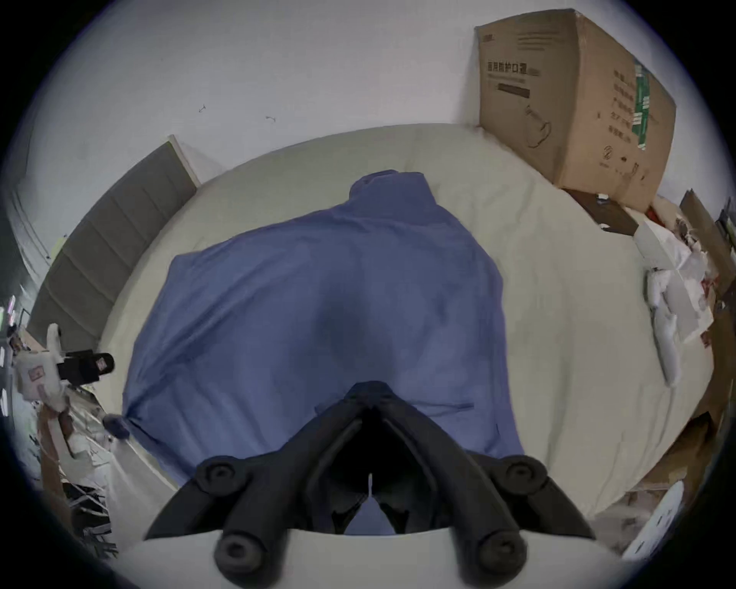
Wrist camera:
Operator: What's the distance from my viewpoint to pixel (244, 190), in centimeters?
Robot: Roughly 57.9 centimeters from the viewpoint.
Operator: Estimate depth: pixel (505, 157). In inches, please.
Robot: Roughly 18.0 inches from the viewpoint.
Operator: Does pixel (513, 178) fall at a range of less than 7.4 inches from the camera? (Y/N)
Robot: N.
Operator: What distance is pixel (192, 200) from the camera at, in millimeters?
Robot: 753 millimeters from the camera.
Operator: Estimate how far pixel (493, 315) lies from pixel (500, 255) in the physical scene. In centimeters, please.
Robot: ~10.4 centimeters
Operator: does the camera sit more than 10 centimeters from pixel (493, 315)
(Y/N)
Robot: Y.
